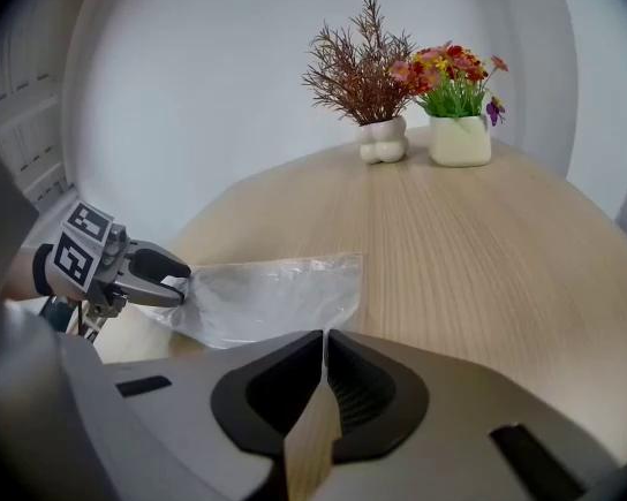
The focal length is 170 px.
The spot at (214,111) sits 0.600 meters from the camera.
Comparing how far the spot at (398,304) and the spot at (309,228) are from the camera, the nearer is the spot at (398,304).
The distance from the camera to the spot at (209,126) is 0.654 meters.
The scene depth at the spot at (430,306) is 0.104 meters.
From where the picture was taken, the spot at (244,139) is about 0.682 meters away.
The 3D distance between the spot at (214,111) and the spot at (203,131) comes to 0.133 meters.
The spot at (309,228) lies at a distance from the spot at (209,126) of about 0.862 meters.
From where the picture was taken, the spot at (203,131) is about 0.679 meters away.
